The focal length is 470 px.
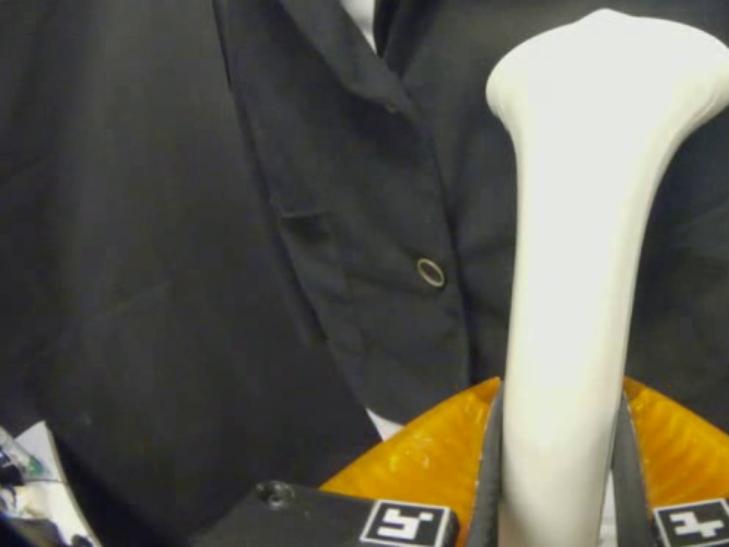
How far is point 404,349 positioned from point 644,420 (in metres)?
0.268

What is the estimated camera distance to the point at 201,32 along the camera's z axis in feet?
2.921

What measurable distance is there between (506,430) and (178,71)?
40.99 inches

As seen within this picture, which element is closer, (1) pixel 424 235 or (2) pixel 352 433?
(1) pixel 424 235

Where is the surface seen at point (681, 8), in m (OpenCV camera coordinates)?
(0.131, -0.137, 0.142)

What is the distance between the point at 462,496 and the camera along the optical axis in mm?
91

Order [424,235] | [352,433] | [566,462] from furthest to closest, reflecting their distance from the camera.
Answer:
[352,433] → [424,235] → [566,462]

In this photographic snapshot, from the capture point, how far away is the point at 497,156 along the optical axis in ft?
0.764

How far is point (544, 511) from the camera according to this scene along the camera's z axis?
10.6 cm

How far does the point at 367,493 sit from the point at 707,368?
0.243m

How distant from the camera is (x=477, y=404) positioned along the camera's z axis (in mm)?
131

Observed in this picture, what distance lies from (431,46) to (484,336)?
0.209 metres

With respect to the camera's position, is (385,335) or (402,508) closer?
(402,508)

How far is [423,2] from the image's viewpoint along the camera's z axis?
213 millimetres

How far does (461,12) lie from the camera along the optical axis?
0.204m

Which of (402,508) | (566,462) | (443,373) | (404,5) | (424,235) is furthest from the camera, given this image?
(443,373)

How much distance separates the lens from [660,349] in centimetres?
23.7

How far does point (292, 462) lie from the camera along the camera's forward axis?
4.152ft

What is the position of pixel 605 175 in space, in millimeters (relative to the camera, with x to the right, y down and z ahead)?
(66, -31, 116)

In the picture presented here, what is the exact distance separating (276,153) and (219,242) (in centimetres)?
74.7

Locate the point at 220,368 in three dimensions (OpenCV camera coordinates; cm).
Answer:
(-37.5, 27.0, 110.4)

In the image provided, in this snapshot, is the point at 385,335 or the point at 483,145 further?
the point at 385,335

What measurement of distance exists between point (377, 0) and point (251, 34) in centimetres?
12.5
